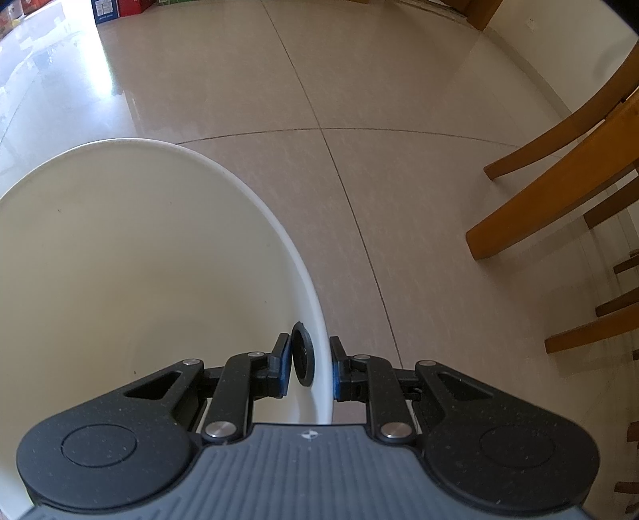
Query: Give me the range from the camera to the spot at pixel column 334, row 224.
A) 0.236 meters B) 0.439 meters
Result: B
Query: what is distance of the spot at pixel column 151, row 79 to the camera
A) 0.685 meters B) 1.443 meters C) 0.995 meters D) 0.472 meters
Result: D
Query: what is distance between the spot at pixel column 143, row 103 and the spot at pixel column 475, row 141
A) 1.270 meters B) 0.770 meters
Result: B
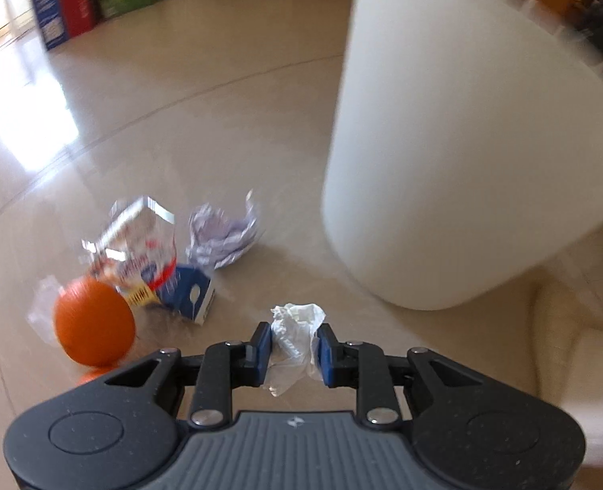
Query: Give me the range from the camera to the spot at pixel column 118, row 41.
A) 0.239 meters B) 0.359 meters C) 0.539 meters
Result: C
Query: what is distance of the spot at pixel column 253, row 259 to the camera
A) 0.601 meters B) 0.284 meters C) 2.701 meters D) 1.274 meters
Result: B
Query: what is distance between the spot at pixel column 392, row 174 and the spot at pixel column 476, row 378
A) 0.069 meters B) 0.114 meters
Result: B
